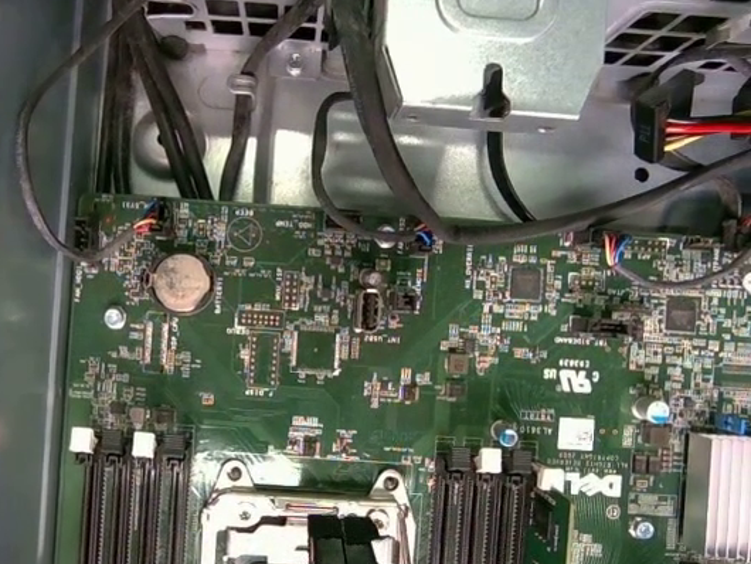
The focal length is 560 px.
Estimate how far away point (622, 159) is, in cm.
21.6
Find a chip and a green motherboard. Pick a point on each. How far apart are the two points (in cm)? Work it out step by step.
Chip: at (682, 311), depth ≈ 20.2 cm
Green motherboard: at (515, 405), depth ≈ 20.2 cm
Offset in the image plane ≈ 7.0 cm
Depth offset = 20.2 − 20.2 = 0.0 cm
Total distance = √(offset in the image plane² + depth offset²) = √(7.0² + 0.0²) = 7.0 cm
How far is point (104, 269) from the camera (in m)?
0.200
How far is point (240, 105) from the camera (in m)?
0.215
